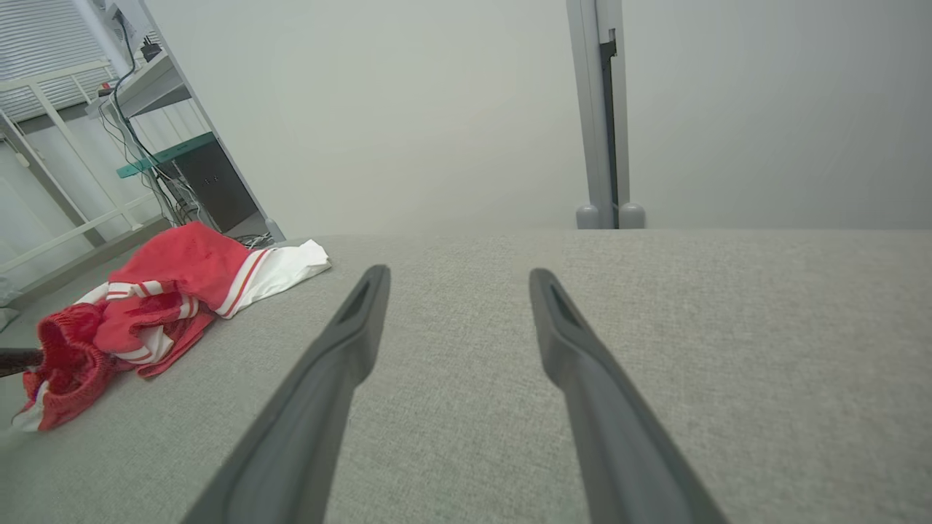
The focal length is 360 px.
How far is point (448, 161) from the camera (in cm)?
69.3
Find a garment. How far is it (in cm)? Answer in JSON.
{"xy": [192, 277], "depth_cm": 34.8}
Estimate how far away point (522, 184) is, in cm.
64.8
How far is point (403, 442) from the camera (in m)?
0.18
